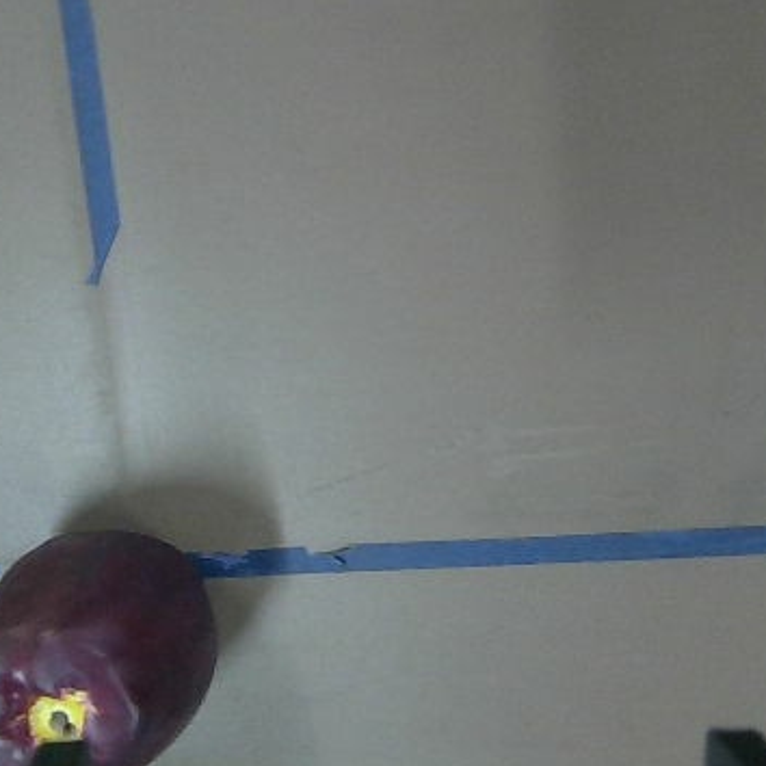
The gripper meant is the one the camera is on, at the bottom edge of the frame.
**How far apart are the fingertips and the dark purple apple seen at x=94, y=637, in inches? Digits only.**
5.6

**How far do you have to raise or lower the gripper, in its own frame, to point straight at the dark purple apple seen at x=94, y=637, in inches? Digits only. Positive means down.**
0.8

